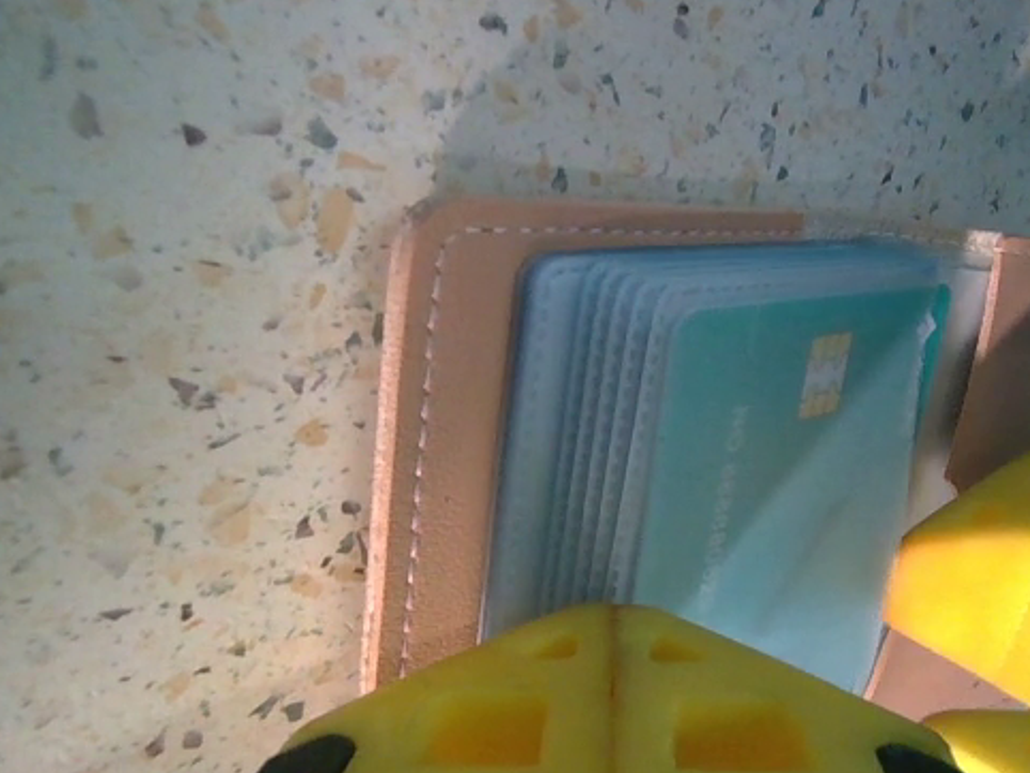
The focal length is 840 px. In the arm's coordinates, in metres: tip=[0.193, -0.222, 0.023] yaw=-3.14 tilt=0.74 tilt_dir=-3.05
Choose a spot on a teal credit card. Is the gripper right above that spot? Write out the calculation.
Teal credit card: at (778, 485)
Spot straight below the gripper: (531, 587)
Gap right in the image ≈ 0.026 m
Gap up in the image ≈ 0.012 m
Image right, in the arm's axes = (cos(yaw), sin(yaw)) = (cos(-3.14), sin(-3.14)) = (-1.000, -0.002)
Image up, in the arm's axes = (-sin(yaw), cos(yaw)) = (0.002, -1.000)
Move = gap right × image right + gap up × image up = 0.026 × (-1.000, -0.002) + 0.012 × (0.002, -1.000) = (-0.026, -0.012) m
New position = tip + move = (0.193, -0.222) + (-0.026, -0.012) = (0.167, -0.234) m
Length of the move = √((-0.026)² + (-0.012)²) = 0.029 m
Lined up (within 0.02 m)? 0.029 ≥ 0.02, so no
